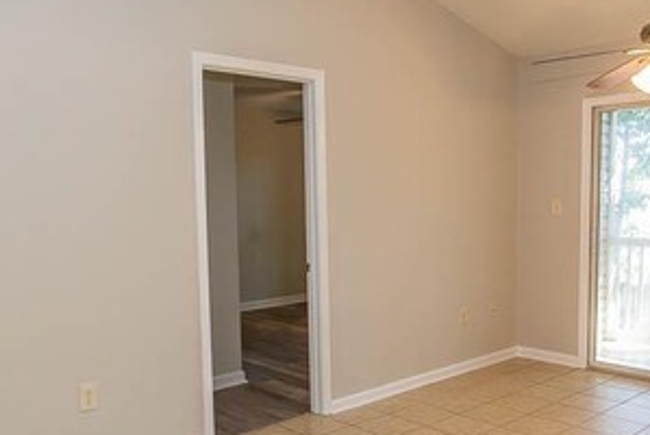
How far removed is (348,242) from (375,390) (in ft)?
3.39

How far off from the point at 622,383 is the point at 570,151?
1788 millimetres

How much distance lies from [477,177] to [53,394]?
3.35 metres

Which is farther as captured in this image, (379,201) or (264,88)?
(264,88)

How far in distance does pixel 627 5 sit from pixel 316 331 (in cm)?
282

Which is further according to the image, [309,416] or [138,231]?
[309,416]

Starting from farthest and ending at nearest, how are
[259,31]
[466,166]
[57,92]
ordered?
1. [466,166]
2. [259,31]
3. [57,92]

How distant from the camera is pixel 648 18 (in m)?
4.31

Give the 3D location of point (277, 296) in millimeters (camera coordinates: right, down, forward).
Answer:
(-603, 1042, 8598)

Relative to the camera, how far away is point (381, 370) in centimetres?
445

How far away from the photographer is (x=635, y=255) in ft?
17.8

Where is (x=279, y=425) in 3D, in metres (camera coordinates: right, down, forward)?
(-0.27, 1.26, 3.97)

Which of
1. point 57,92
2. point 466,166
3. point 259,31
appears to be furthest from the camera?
point 466,166

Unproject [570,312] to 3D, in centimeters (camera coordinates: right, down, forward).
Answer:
(195, 75, 513)

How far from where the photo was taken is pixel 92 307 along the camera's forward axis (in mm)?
3165

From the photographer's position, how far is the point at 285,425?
3.97 metres

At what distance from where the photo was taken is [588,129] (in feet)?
16.4

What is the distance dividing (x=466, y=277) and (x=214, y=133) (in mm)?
2147

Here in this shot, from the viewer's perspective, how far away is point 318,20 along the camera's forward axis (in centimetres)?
402

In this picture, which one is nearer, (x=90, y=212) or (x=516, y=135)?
(x=90, y=212)

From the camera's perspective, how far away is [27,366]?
298 cm

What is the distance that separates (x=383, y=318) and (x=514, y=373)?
1301 millimetres

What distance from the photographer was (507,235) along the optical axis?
213 inches
